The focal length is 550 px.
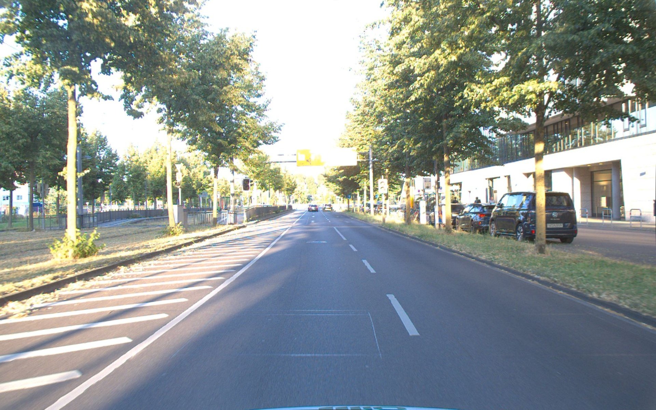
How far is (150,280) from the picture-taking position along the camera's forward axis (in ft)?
36.4

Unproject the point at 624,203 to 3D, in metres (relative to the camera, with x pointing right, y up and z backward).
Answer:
(17.65, -0.11, -33.42)

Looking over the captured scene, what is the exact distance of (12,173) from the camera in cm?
5054

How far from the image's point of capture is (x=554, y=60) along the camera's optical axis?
1240 cm

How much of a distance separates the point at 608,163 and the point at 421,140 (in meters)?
20.3

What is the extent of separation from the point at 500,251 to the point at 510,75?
4659 mm

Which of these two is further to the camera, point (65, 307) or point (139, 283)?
point (139, 283)

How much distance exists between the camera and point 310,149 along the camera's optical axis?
58633 mm

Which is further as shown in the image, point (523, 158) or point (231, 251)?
point (523, 158)

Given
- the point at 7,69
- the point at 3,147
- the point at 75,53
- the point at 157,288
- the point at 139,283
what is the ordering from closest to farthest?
the point at 157,288
the point at 139,283
the point at 75,53
the point at 7,69
the point at 3,147

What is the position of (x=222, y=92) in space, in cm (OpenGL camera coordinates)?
(-446, 420, -2216)

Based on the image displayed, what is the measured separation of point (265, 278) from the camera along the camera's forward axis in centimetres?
1105

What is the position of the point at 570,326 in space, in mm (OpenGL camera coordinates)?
(2903, -1451, -6754)

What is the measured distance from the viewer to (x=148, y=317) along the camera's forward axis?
289 inches

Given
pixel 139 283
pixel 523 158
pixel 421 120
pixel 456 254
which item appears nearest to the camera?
pixel 139 283

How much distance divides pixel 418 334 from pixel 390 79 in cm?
1925

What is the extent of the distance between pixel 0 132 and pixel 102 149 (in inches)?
1991

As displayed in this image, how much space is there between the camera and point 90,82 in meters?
11.8

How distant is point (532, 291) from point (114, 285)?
7.60m

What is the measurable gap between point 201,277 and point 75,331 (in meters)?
5.06

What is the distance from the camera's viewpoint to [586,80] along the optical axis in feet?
46.1

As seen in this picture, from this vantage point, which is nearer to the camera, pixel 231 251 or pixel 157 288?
pixel 157 288

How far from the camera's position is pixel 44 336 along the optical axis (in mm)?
6360
